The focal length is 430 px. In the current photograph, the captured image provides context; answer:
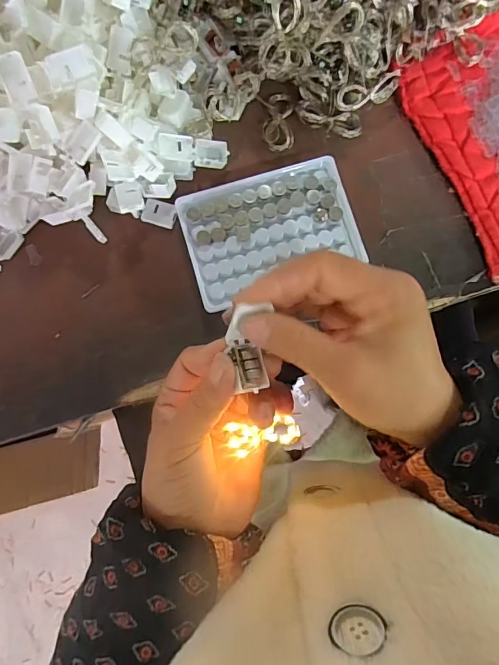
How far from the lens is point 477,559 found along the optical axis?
7.32 inches

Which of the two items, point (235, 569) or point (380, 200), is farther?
point (380, 200)

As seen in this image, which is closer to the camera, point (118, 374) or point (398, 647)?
point (398, 647)

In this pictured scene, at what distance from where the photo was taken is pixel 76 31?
0.949 ft

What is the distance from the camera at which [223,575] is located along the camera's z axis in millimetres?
229

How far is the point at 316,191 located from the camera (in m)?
0.334

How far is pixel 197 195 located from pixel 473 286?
0.760 feet

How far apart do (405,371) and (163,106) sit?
0.887ft

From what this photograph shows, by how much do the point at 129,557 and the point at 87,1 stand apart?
1.141 ft

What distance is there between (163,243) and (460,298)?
246 mm

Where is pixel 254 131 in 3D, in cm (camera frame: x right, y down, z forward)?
(0.5, -16.9, 36.1)

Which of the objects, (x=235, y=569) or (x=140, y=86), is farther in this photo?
(x=140, y=86)

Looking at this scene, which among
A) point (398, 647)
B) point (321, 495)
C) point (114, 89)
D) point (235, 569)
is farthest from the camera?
point (114, 89)

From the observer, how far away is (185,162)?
0.343 meters

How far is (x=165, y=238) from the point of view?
1.149ft

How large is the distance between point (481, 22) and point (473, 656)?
1.492ft

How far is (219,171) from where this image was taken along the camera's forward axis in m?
0.357

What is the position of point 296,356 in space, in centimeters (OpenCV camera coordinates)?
(2.3, 1.2, 21.4)

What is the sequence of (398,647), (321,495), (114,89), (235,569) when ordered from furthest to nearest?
(114,89) > (321,495) > (235,569) > (398,647)

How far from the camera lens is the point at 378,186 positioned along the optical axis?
355 millimetres

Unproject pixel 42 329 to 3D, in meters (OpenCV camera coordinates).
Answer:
(-0.162, -0.002, 0.337)

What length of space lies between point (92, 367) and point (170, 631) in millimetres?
188

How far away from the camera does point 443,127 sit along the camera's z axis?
356 mm
